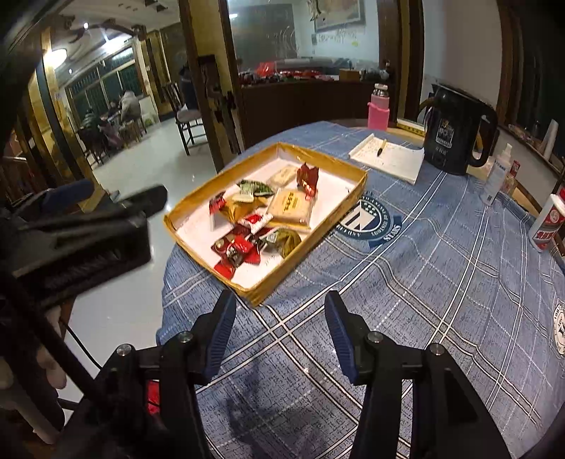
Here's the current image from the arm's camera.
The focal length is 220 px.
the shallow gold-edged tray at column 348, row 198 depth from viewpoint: 13.0 in
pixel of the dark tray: not visible
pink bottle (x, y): column 379, row 109
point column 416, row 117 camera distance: 56.8 in
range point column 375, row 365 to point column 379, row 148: 23.4 in
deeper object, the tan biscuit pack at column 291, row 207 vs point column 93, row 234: the tan biscuit pack at column 291, row 207
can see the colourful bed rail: no
